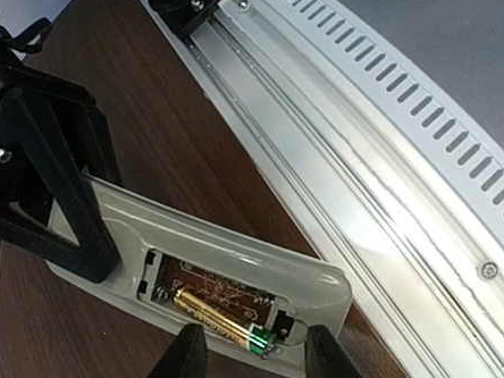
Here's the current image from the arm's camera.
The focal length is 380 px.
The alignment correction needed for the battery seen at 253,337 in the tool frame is 0.1 centimetres left and 2.8 centimetres down.
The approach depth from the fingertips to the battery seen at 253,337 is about 2.2 centimetres.
